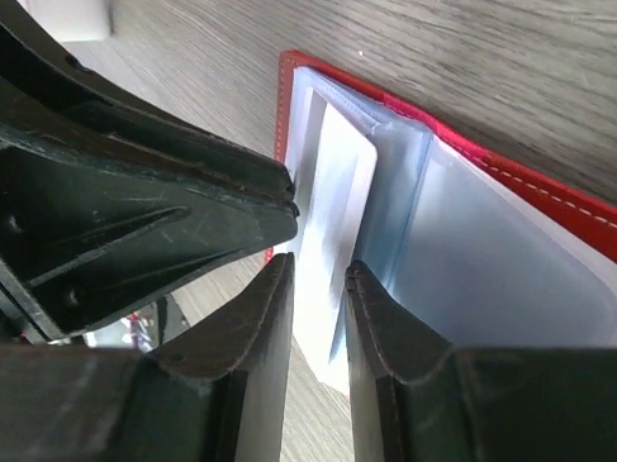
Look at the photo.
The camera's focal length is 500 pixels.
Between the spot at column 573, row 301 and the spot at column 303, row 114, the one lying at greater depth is the spot at column 303, row 114.
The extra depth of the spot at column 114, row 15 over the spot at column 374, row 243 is 205 mm.
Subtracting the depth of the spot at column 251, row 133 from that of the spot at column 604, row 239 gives -125 mm.
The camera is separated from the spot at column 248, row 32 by 201 mm.
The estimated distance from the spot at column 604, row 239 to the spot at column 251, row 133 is 157 mm.
